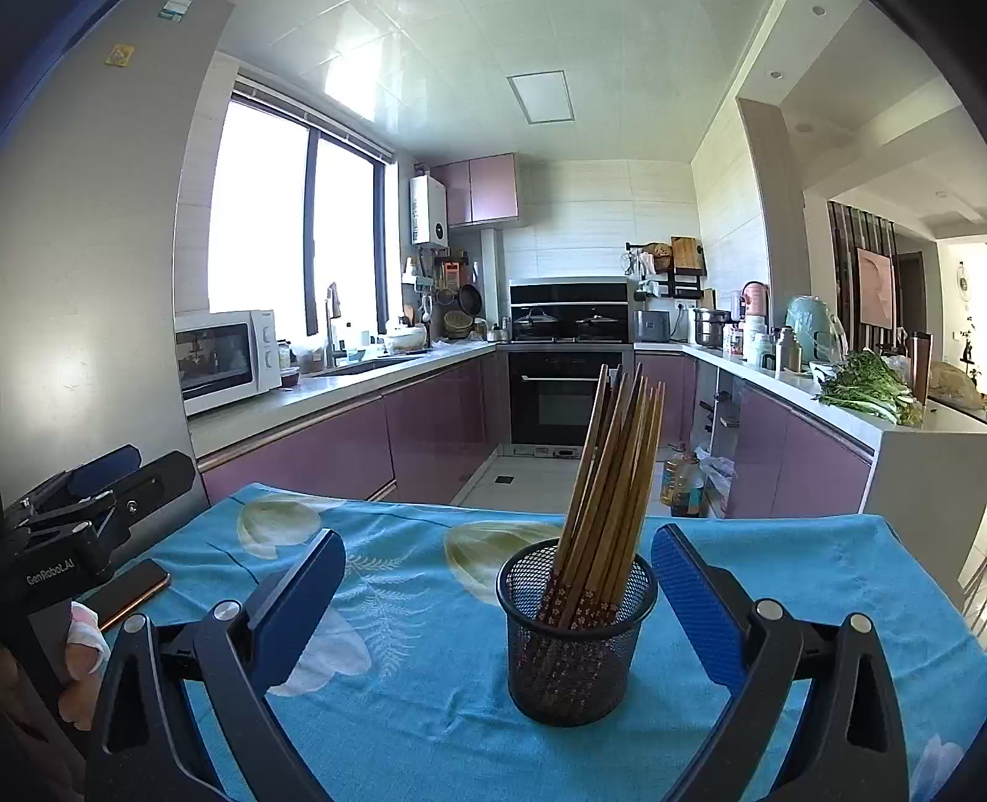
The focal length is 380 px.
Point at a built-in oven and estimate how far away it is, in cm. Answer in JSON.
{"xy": [553, 380], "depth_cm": 243.8}
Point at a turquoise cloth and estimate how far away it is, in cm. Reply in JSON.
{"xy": [395, 702], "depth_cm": 20.1}
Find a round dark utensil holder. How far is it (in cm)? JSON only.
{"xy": [567, 678], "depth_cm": 17.0}
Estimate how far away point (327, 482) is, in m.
0.96
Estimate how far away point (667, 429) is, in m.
2.34
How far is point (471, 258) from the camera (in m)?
2.87
